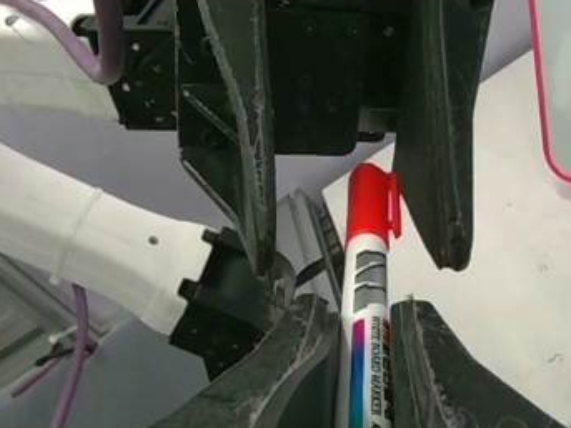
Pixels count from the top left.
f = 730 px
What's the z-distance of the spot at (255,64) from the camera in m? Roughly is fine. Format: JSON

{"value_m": 0.19}

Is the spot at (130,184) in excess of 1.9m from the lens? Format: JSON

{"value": false}

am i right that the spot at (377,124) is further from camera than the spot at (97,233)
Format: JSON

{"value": false}

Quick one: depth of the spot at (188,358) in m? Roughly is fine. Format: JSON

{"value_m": 0.71}

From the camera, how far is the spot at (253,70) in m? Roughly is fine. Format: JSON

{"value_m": 0.19}

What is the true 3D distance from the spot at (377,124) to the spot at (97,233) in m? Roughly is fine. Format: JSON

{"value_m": 0.28}

